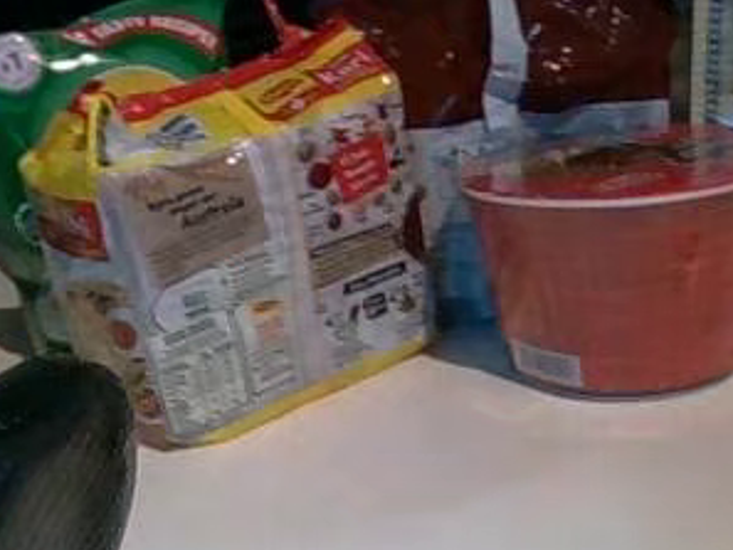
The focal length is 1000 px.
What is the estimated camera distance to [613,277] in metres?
0.359

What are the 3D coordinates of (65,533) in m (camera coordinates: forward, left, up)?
(0.081, 0.024, -0.021)

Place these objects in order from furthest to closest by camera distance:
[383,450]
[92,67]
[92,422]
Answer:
1. [92,67]
2. [383,450]
3. [92,422]

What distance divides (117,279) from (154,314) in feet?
0.059

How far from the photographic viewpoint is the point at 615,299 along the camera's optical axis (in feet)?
1.190

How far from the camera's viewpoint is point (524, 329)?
1.285 ft

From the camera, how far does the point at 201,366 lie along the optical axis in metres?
0.378

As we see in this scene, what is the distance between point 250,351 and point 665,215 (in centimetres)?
16.2

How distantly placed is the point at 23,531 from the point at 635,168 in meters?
0.337

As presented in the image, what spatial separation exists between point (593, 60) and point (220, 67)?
16.9 centimetres

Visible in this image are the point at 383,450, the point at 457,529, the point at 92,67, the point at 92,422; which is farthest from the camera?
the point at 92,67

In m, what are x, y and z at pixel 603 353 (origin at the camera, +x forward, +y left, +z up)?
(0.373, -0.089, -0.030)

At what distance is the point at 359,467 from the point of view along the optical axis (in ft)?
1.165

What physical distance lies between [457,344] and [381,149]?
0.098 m

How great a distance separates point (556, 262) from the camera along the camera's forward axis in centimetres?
36.6

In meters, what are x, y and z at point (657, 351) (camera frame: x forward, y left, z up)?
(0.368, -0.108, -0.028)

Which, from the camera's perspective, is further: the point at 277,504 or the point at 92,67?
the point at 92,67

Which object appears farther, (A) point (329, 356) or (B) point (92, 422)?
(A) point (329, 356)

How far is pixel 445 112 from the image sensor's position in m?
0.439

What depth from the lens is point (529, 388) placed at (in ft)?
1.307

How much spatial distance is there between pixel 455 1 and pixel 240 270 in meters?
0.159

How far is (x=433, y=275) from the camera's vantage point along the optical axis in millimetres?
458

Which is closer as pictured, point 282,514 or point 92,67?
point 282,514
